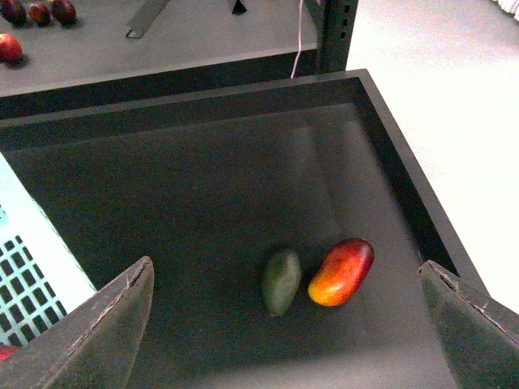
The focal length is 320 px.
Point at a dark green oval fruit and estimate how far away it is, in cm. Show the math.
Position in the image: (281, 280)
Endpoints: (281, 249), (281, 315)
Size in pixels = 315 - 249 = 66 px
True size ≈ 9.3 cm
Distance from the camera = focal length · true size / size in pixels = 320 · 9.3 / 66 = 45.1 cm
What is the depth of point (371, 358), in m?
0.415
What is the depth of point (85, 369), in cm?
6.3
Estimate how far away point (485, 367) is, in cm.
7.1
